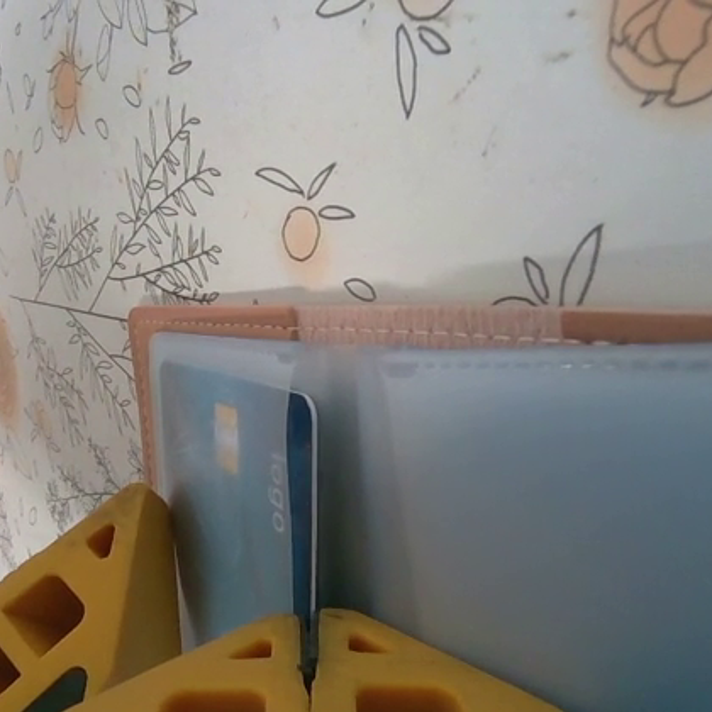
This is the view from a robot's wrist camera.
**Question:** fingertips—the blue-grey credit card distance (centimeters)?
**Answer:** The blue-grey credit card is 4 cm away.

